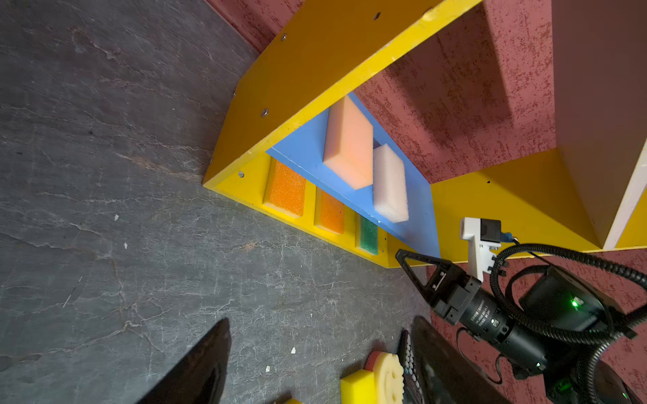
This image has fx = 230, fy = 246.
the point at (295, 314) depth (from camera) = 0.375 meters.
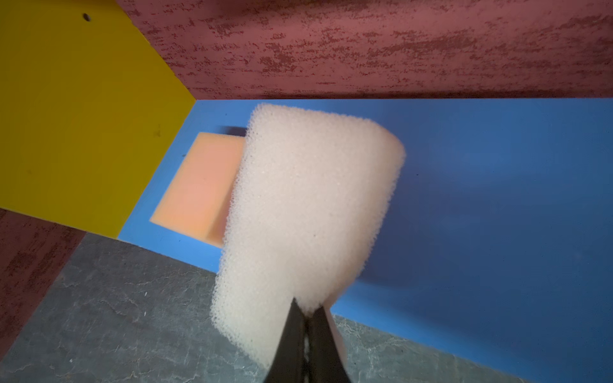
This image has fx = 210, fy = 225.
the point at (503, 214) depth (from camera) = 0.152 meters.
